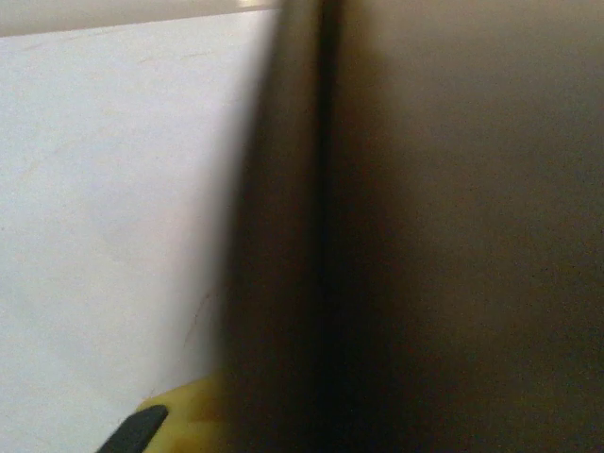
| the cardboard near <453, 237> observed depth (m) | 0.220 |
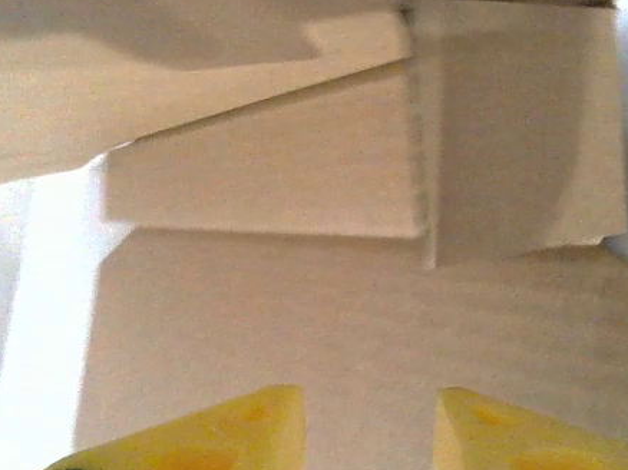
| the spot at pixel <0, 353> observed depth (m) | 0.593 |
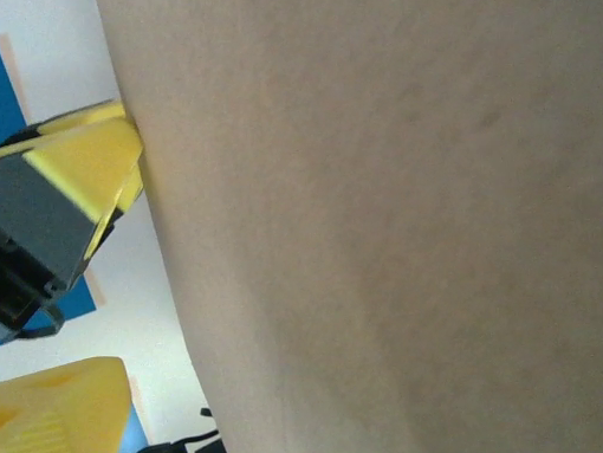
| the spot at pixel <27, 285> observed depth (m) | 0.206 |
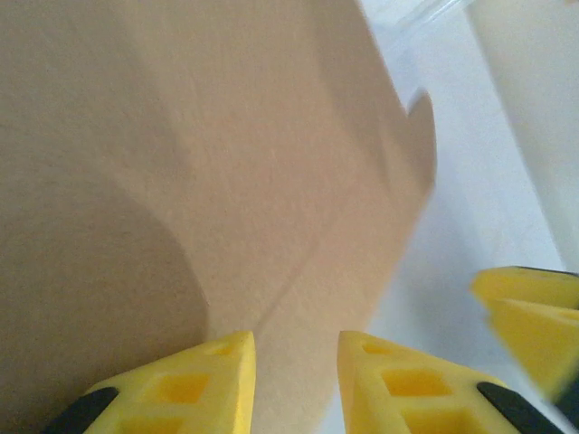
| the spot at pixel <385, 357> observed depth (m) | 0.075 |
